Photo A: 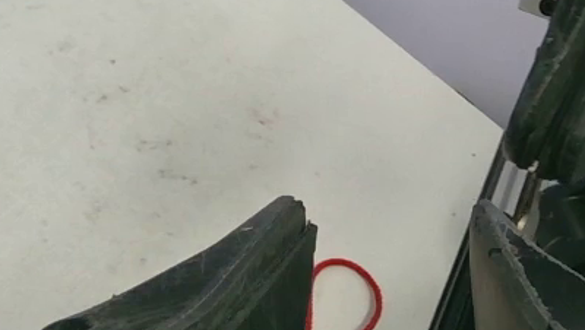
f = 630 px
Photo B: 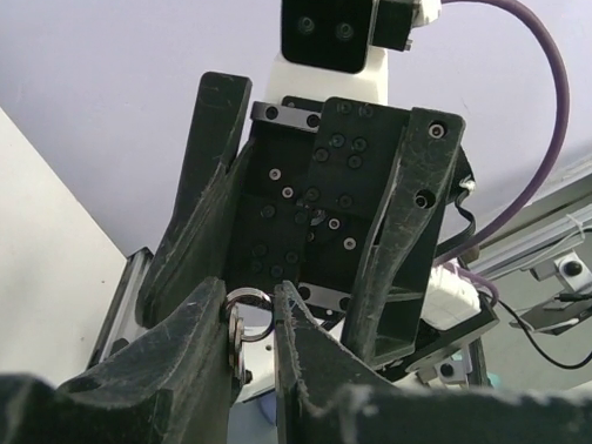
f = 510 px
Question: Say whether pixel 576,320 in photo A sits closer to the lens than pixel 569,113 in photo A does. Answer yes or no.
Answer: yes

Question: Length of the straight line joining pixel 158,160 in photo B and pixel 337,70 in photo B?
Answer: approximately 0.523 m

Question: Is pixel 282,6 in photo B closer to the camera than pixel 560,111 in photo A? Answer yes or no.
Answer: no

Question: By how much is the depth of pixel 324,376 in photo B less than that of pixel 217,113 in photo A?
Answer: 0.480 m

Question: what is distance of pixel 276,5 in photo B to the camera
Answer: approximately 0.651 m

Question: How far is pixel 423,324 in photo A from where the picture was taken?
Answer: approximately 0.518 m

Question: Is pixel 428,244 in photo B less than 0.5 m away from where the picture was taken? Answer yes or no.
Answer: yes

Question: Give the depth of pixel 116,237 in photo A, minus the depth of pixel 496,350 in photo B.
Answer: -2.305 m

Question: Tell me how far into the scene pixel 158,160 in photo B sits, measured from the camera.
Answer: approximately 0.721 m

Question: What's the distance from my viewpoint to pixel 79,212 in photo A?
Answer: approximately 0.450 m

